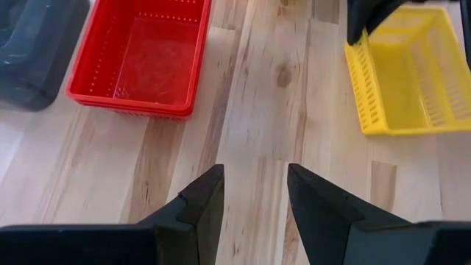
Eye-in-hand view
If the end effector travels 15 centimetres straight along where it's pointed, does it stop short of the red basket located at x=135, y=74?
yes
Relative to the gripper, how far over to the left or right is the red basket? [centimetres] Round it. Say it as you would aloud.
left by fourteen centimetres
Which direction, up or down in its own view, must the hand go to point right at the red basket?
up
